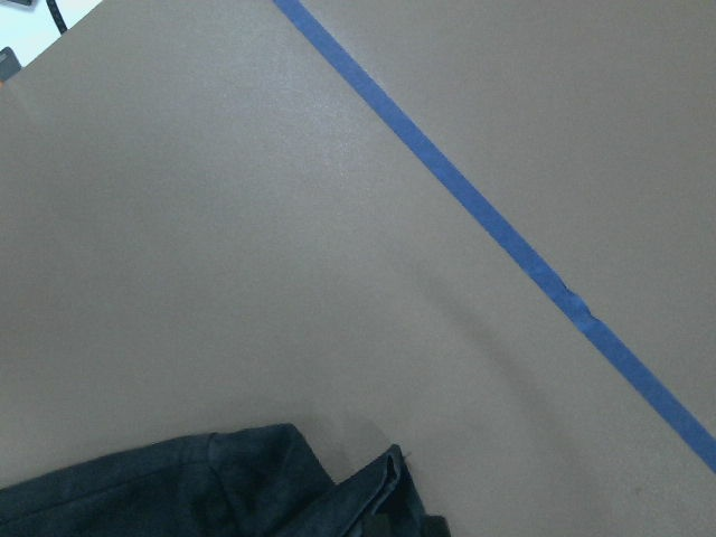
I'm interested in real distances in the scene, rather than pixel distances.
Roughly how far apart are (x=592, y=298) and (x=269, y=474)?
0.537 ft

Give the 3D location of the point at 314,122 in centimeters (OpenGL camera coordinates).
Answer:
(-2.2, 7.1, -25.5)

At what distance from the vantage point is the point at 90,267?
25.3 centimetres

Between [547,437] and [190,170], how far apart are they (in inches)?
8.18

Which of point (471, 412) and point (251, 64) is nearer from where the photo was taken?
point (471, 412)

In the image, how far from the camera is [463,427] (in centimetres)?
22.7

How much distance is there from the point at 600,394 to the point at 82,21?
318 millimetres

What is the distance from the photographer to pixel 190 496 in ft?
0.73

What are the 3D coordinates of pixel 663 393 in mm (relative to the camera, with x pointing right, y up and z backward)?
(131, -55, -223)

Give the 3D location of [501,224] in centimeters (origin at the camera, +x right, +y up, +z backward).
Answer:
(6.6, 2.0, -24.0)

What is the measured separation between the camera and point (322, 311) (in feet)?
0.79

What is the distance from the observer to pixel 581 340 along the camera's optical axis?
229 millimetres

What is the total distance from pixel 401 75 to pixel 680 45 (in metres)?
0.13

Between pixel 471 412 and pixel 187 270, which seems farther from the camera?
pixel 187 270

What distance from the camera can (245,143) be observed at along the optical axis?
0.26 meters

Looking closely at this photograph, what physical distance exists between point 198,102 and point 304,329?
0.13m

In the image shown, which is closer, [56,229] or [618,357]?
[618,357]

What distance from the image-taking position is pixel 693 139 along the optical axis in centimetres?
23.8

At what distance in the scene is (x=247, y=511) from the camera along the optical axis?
22.4cm

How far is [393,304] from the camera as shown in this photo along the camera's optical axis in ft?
0.78

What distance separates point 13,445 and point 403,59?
26.2cm
